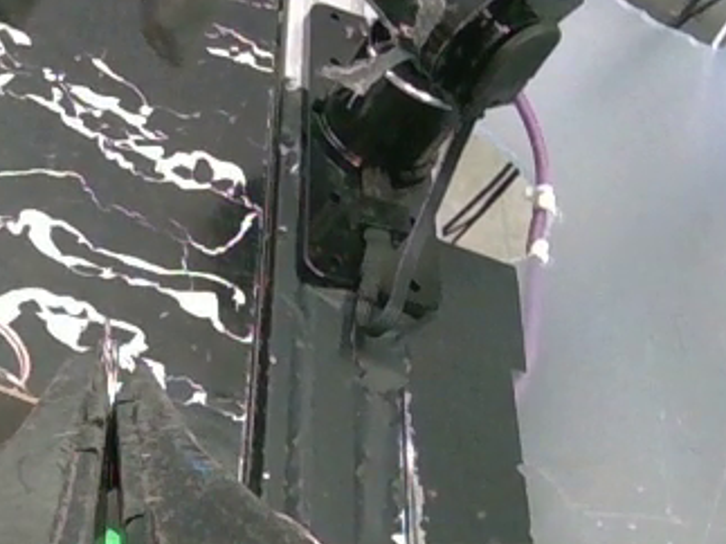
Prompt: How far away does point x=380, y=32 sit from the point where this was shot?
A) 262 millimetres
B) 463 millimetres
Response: B

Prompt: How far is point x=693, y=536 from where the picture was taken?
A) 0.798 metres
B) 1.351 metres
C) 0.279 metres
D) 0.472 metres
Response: D

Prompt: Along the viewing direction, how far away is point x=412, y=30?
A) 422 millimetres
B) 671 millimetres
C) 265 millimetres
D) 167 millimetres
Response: A

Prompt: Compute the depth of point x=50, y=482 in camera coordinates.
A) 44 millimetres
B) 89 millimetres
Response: B

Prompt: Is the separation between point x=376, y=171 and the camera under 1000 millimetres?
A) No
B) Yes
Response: B

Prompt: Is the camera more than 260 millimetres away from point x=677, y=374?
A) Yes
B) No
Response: A

